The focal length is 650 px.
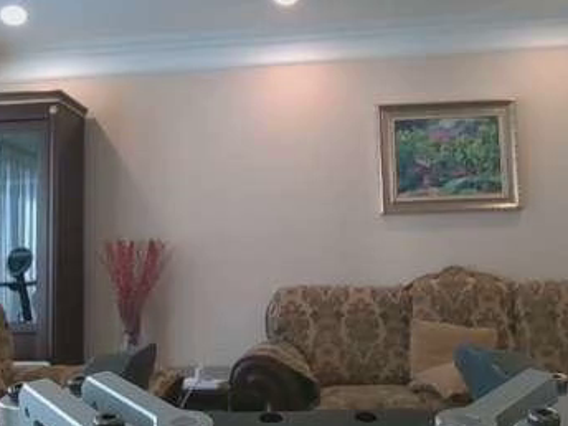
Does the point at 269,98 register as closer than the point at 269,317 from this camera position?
No

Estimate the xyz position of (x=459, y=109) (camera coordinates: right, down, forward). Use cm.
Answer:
(103.6, -61.1, 384.9)

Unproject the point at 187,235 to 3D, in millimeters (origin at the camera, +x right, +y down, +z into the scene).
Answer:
(-581, 133, 3907)

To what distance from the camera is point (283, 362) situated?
290.8 centimetres

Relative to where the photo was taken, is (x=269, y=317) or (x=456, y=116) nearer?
(x=269, y=317)

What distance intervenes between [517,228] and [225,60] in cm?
201.1

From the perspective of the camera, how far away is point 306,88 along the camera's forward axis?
395.9 cm

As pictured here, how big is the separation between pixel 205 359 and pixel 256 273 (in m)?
0.581

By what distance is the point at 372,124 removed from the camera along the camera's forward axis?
389.9 cm

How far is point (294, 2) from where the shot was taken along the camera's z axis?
3617 mm

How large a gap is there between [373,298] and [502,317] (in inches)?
26.57

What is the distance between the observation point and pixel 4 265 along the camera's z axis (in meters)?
3.602

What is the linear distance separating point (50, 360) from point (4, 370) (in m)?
1.154

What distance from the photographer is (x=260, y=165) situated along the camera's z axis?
12.870 ft

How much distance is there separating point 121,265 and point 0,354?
135.4 centimetres

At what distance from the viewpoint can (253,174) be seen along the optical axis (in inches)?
154.38

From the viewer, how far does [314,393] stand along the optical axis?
2919 millimetres

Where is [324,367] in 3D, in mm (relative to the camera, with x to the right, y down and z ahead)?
(209, 802, 3398)

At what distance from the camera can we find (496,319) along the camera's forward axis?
3.424 metres

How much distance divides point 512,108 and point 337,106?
102.2cm
